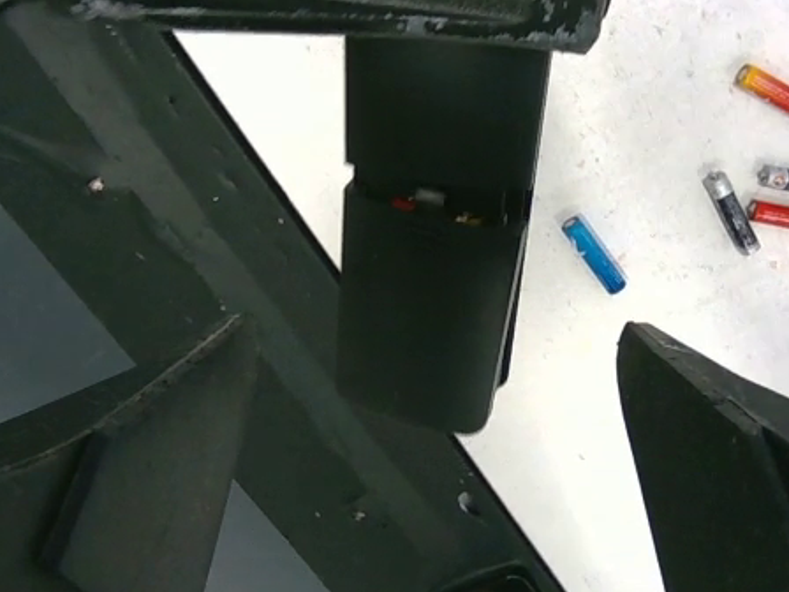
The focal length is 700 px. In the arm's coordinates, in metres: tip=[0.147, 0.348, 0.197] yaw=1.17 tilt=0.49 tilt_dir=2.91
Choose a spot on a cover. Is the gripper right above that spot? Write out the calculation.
Cover: pixel (416, 318)
Going straight down, the gripper lands at: (433, 331)
Gap right in the picture: about -0.004 m
Gap up in the picture: about 0.003 m
Picture right, in the arm's axes = (cos(yaw), sin(yaw)) = (cos(1.17), sin(1.17)) = (0.390, 0.921)
Picture up, in the arm's axes = (-sin(yaw), cos(yaw)) = (-0.921, 0.390)
Move = gap right * picture right + gap up * picture up = -0.004 * (0.390, 0.921) + 0.003 * (-0.921, 0.390) = (-0.004, -0.003) m
Goal = tip + move = (0.147, 0.348) + (-0.004, -0.003) = (0.143, 0.345) m
Length of the move = sqrt((-0.004)^2 + (-0.003)^2) = 0.005 m
Lined up (within 0.02 m)? 0.005 < 0.02, so yes
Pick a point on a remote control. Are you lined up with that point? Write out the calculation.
Remote control: pixel (425, 265)
Going straight down, the gripper lands at: (433, 331)
Gap right in the picture: about -0.002 m
Gap up in the picture: about 0.015 m
Picture right, in the arm's axes = (cos(yaw), sin(yaw)) = (cos(1.17), sin(1.17)) = (0.390, 0.921)
Picture up, in the arm's axes = (-sin(yaw), cos(yaw)) = (-0.921, 0.390)
Move = gap right * picture right + gap up * picture up = -0.002 * (0.390, 0.921) + 0.015 * (-0.921, 0.390) = (-0.015, 0.004) m
Goal = tip + move = (0.147, 0.348) + (-0.015, 0.004) = (0.132, 0.352) m
Length of the move = sqrt((-0.015)^2 + 0.004^2) = 0.016 m
Lined up (within 0.02 m)? 0.016 < 0.02, so yes
